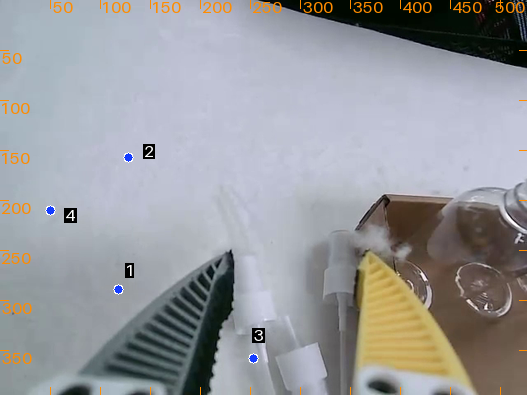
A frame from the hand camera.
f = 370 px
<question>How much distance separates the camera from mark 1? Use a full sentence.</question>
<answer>The depth of mark 1 is 19.7 cm.</answer>
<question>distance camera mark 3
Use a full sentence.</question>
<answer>The distance between the lens and mark 3 is 19.0 cm.</answer>
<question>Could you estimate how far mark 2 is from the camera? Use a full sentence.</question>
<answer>The camera is separated from mark 2 by 24.3 cm.</answer>
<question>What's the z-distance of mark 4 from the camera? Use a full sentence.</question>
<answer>Mark 4 is at a depth of 21.4 cm.</answer>
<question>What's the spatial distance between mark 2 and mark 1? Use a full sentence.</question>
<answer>Measured in 3D, the distance from mark 2 to mark 1 is 8.8 cm.</answer>
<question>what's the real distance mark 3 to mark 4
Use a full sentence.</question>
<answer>Taking depth into account, mark 3 and mark 4 are 14.1 cm apart.</answer>
